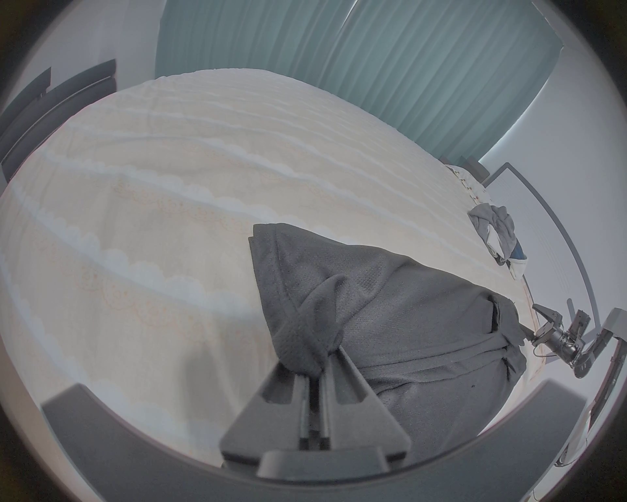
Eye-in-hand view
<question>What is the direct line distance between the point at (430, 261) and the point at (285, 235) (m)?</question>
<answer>Close to 0.196 m.</answer>
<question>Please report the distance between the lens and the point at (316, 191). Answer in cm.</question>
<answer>Roughly 18.1 cm from the viewpoint.</answer>
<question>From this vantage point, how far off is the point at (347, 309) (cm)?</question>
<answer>Roughly 12.6 cm.</answer>
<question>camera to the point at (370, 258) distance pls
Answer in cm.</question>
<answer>It's roughly 15.6 cm from the lens.</answer>
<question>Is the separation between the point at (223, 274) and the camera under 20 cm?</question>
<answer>Yes.</answer>
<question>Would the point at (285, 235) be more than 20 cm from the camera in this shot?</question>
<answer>No.</answer>
